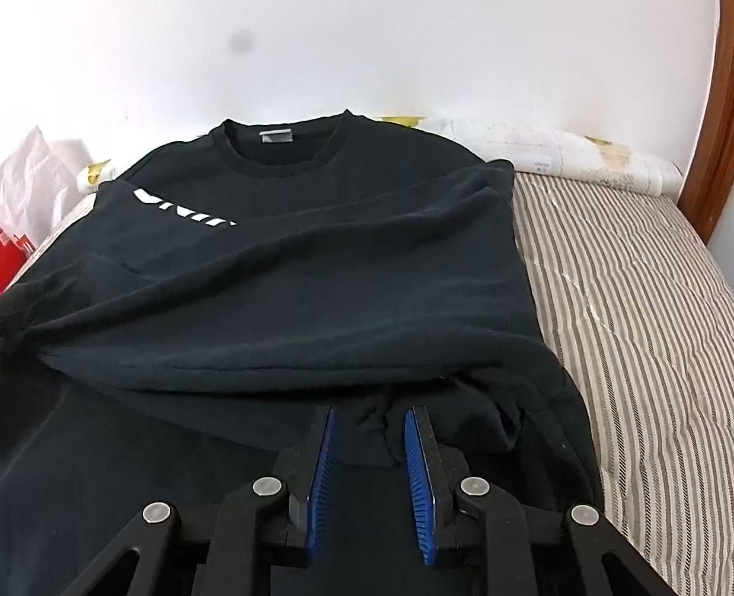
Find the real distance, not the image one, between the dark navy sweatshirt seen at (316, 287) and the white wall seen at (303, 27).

0.300 metres

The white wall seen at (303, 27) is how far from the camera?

0.313 metres

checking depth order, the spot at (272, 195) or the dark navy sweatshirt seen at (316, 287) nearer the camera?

The dark navy sweatshirt seen at (316, 287)

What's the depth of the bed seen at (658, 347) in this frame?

0.205 metres

